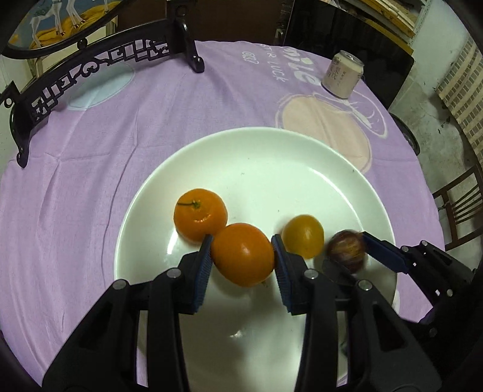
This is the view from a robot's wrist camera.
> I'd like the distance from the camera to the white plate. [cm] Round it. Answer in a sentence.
The white plate sits 11 cm from the camera.
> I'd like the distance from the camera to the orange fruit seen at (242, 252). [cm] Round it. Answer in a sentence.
The orange fruit seen at (242, 252) sits 10 cm from the camera.
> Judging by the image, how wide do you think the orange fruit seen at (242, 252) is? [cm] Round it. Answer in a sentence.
A gripper closing on the orange fruit seen at (242, 252) needs an opening of about 3 cm.
